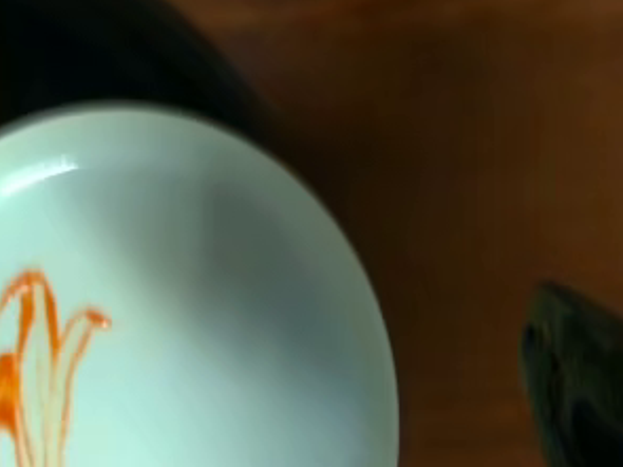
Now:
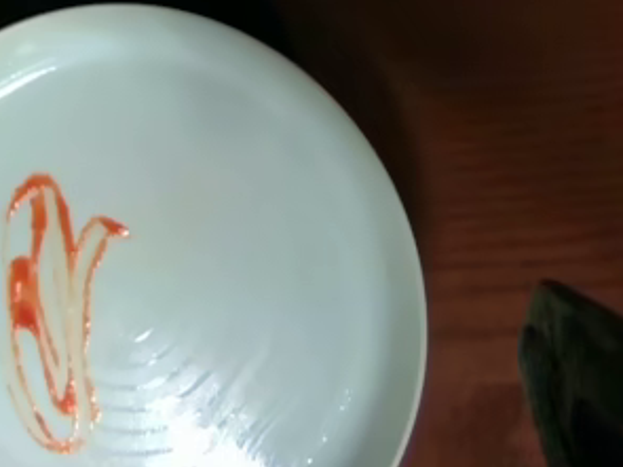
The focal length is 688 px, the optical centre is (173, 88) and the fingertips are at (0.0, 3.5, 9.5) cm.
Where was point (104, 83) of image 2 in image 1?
[102, 184]
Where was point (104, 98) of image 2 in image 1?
[100, 197]
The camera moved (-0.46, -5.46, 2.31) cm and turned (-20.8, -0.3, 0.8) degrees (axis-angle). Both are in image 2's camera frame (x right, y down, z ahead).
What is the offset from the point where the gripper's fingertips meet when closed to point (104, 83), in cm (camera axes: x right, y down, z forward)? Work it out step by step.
Match in image 1: (102, 184)
Lens distortion: small
Without the rotation = (102, 184) rotated by (20.8, 0.3, -0.8) degrees = (104, -68)
Parallax in y = -68 − 83 = -151 px
Pixels from centre = -68 − 88 = -156 px
Depth = (focal length × move down − pixels from centre × move ahead) ÷ parallax = (688 × (-5.46) − (-156) × 2.31) ÷ (-151) = (-3756.48 − (-360.36)) ÷ (-151) = -3396.12 ÷ (-151) = 22.5 cm
Right of the camera = (x − centre x) × depth ÷ focal length = (104 − 173) × 22.5 ÷ 688 = -2.3 cm
Down from the camera = (y − centre y) × depth ÷ focal length = (83 − 88) × 22.5 ÷ 688 = -0.2 cm
From the fingertips = (right, down, depth) − fingertips = (-2.3, -0.2, 22.5) − (0.0, 3.5, 9.5) = (-2.3, -3.7, 13.0) cm
Would closing now pinch that exact spot? no
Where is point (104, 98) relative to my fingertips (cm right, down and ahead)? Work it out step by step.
Match in image 1: (100, 197)
Lens distortion: small
Without the rotation = (100, 197) rotated by (20.8, 0.3, -0.8) degrees = (103, -55)
Parallax in y = -55 − 98 = -153 px
Pixels from centre = -55 − 88 = -143 px
Depth = (focal length × move down − pixels from centre × move ahead) ÷ parallax = (688 × (-5.46) − (-143) × 2.31) ÷ (-153) = (-3756.48 − (-330.33)) ÷ (-153) = -3426.15 ÷ (-153) = 22.4 cm
Right of the camera = (x − centre x) × depth ÷ focal length = (104 − 173) × 22.4 ÷ 688 = -2.2 cm
Down from the camera = (y − centre y) × depth ÷ focal length = (98 − 88) × 22.4 ÷ 688 = 0.3 cm
From the fingertips = (right, down, depth) − fingertips = (-2.2, 0.3, 22.4) − (0.0, 3.5, 9.5) = (-2.2, -3.2, 12.9) cm
Would closing now pinch that exact spot? no
